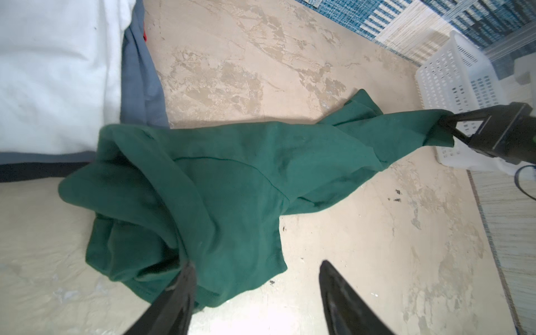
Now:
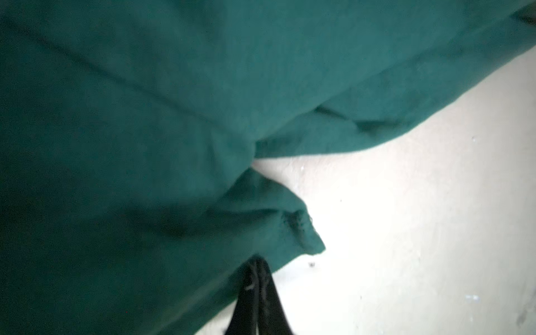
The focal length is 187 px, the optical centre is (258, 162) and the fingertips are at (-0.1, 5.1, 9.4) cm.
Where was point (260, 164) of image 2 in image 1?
[281, 217]
